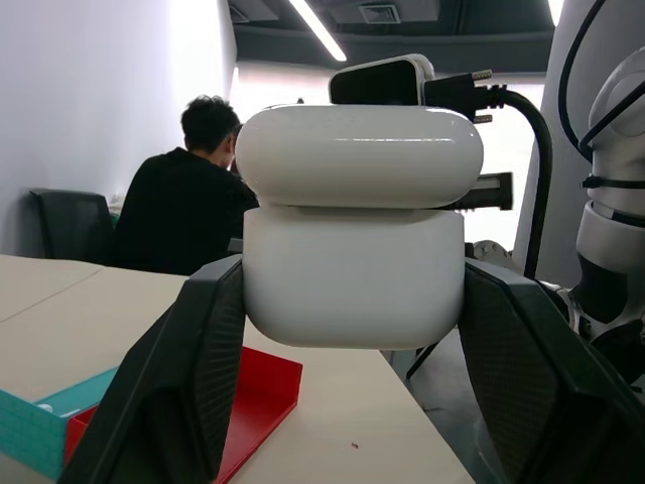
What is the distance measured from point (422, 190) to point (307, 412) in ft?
0.943

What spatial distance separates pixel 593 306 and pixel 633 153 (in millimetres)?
120

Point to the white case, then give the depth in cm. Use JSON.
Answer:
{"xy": [358, 243], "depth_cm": 8.5}

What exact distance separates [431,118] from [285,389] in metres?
0.294

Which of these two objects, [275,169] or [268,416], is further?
[268,416]

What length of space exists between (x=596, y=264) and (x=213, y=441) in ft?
1.088

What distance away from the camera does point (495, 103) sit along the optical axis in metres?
0.170

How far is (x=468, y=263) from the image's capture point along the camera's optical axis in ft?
0.307

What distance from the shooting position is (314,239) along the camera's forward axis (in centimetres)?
8.6

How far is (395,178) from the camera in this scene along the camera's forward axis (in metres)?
0.077

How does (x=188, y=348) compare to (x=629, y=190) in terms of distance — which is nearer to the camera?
(x=188, y=348)

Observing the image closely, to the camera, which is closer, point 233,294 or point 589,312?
point 233,294

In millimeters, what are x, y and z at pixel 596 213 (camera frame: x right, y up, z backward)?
(212, 23, -303)

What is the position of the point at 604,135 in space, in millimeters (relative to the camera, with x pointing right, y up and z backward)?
(204, 78, -281)

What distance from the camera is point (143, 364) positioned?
0.063 metres

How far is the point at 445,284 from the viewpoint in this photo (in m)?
0.086

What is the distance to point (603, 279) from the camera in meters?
0.302

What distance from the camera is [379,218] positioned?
0.281ft
